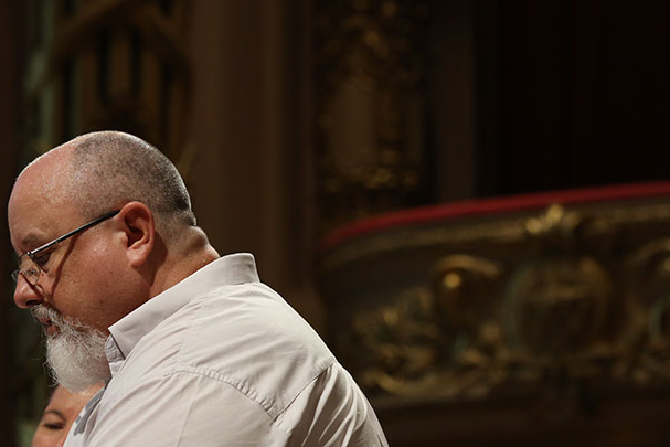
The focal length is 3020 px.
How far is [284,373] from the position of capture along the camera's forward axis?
10.9ft

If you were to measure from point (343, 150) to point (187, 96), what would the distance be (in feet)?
2.96

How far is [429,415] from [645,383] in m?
1.12

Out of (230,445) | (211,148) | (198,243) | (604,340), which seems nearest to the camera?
(230,445)

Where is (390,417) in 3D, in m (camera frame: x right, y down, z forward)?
(0.25, 0.88, 13.62)

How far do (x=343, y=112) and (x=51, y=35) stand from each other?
1660 millimetres

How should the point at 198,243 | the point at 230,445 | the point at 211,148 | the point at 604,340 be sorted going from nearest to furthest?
the point at 230,445 → the point at 198,243 → the point at 604,340 → the point at 211,148

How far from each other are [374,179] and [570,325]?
285 centimetres

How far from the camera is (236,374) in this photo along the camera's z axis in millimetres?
3261

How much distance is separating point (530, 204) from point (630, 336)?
0.75 metres

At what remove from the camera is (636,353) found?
12.8 metres

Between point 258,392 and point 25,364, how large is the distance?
38.5 ft

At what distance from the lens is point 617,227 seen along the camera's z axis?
12922mm

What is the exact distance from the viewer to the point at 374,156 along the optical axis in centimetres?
1561

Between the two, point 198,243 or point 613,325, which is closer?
point 198,243

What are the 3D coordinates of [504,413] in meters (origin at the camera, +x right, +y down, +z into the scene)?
(0.74, 0.83, 13.13)

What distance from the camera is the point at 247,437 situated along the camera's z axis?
3180 millimetres

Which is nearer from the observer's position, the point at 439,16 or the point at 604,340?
the point at 604,340

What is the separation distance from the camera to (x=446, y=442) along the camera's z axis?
45.5 feet

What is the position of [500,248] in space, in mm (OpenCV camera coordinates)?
(728, 112, 13245)

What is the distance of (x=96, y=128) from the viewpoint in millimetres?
14920

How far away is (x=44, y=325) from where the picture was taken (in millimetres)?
3871
